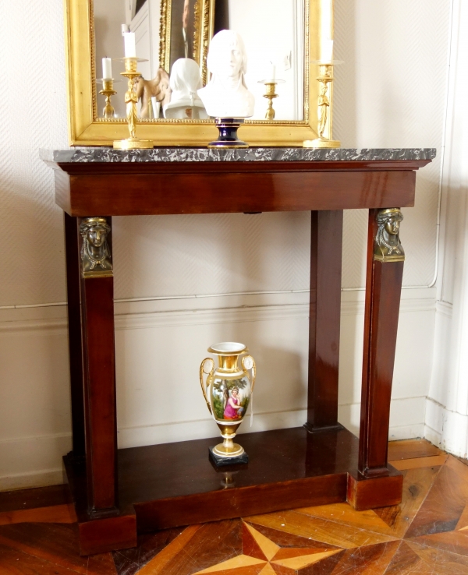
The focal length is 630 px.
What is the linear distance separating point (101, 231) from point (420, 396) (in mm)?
1487

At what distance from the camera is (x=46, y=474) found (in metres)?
2.04

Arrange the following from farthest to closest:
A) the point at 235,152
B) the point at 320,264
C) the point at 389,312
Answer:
the point at 320,264 > the point at 389,312 > the point at 235,152

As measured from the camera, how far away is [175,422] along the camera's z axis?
214cm

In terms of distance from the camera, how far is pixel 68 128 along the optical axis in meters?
1.85

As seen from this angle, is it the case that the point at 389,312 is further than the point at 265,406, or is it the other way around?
the point at 265,406

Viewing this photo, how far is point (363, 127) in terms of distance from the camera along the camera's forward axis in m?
2.17

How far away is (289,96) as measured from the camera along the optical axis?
2004 millimetres

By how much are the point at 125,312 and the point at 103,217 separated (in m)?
0.59

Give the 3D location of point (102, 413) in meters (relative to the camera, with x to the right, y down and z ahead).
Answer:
(-0.33, 0.32, 1.58)

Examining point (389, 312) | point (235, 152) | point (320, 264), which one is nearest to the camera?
point (235, 152)

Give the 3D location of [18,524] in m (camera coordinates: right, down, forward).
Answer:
(-0.62, 0.69, 1.82)

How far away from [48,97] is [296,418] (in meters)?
1.35

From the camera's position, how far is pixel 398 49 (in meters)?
2.16

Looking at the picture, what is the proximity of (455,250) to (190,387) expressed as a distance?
3.49ft

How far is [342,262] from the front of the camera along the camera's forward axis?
225 centimetres

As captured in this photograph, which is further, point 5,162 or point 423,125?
point 423,125

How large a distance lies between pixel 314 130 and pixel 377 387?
84 cm

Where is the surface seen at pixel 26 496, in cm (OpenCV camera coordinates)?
(-65, 66, 197)

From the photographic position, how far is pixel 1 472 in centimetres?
199

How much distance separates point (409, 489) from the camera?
2002mm

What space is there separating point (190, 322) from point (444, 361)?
3.18ft
